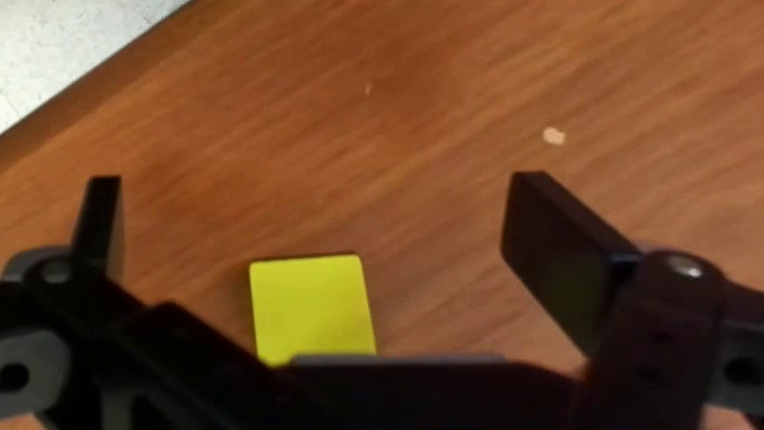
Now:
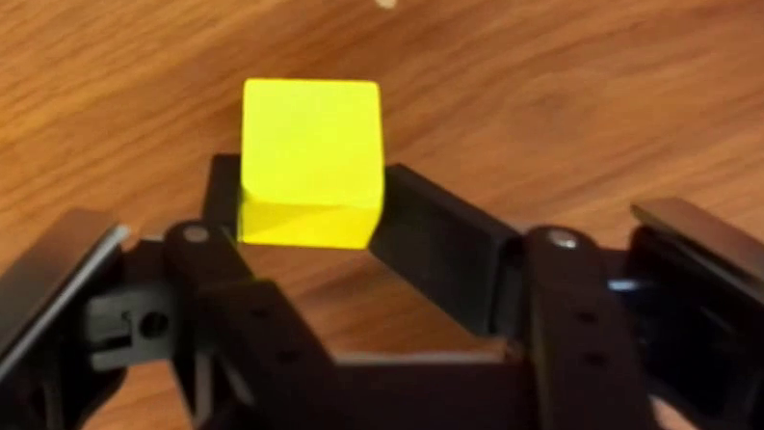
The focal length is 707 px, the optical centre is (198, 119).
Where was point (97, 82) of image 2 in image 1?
[263, 241]
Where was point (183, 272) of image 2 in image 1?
on the gripper
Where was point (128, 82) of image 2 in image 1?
[295, 238]
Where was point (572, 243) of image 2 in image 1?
on the gripper
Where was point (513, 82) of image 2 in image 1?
[683, 203]
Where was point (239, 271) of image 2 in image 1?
on the gripper
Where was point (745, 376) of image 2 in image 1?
on the gripper
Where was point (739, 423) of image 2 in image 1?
on the gripper
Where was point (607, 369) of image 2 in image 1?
on the gripper
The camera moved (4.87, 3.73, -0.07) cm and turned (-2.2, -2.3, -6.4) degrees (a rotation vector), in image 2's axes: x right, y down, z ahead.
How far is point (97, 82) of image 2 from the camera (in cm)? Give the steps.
Match in image 1: (263, 241)
Lens distortion: small
Corrected for the turn = (263, 241) rotated by (2.2, 2.3, 6.4) degrees = (279, 222)
Shift in x = 279 - 97 = 182 px
Pixels from centre = 279 - 198 = 81 px
Depth = (focal length * move right - pixels from centre * move ahead) / shift = (707 * 4.87 - 81 * (-0.07)) / 182 = (3443.09 - (-5.67)) / 182 = 3448.76 / 182 = 18.9 cm
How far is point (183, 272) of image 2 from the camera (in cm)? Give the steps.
Match in image 1: it moves with the camera, so can't triangulate
Depth by eye: about 11.6 cm
